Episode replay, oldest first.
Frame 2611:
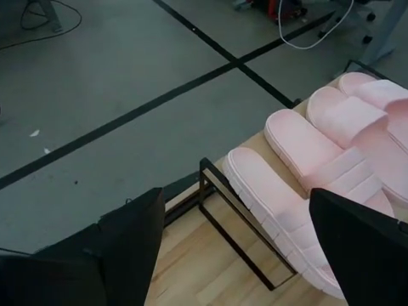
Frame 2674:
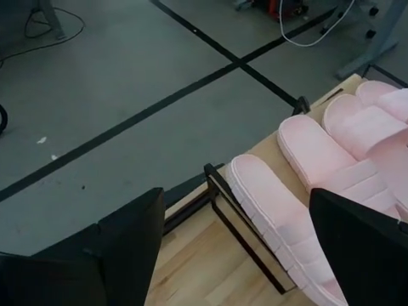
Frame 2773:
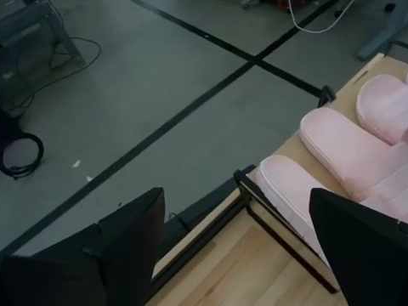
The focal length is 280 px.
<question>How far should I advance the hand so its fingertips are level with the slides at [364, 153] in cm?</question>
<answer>27.5</answer>
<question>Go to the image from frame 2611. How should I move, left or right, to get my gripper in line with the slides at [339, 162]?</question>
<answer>right</answer>
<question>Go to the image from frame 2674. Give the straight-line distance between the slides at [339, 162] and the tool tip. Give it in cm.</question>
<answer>35.8</answer>
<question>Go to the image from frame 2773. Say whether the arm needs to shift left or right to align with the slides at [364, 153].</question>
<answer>right</answer>
